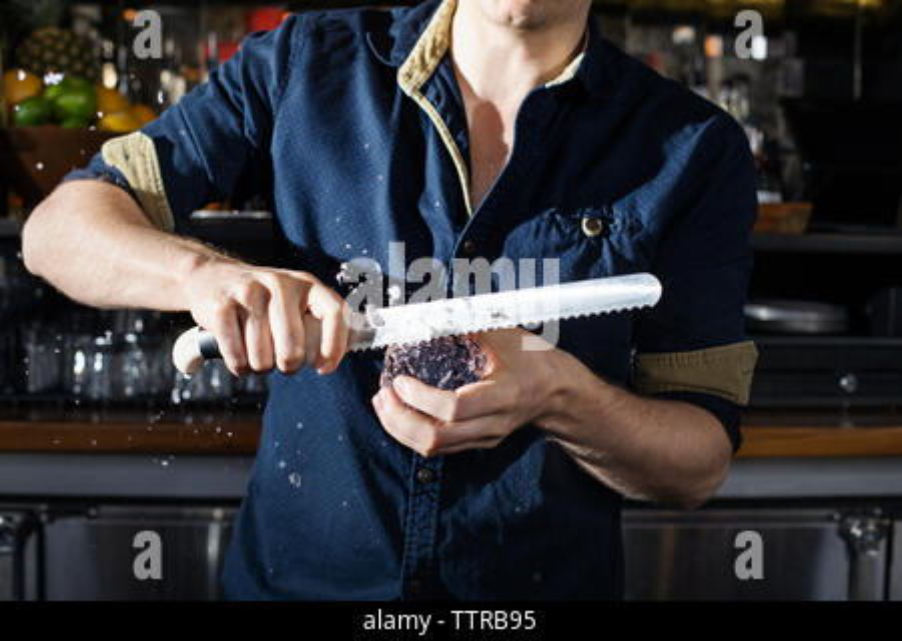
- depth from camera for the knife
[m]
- 1.04 m
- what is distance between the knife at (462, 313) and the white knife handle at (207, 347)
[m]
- 0.20 m
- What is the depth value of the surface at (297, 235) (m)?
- 1.43 m
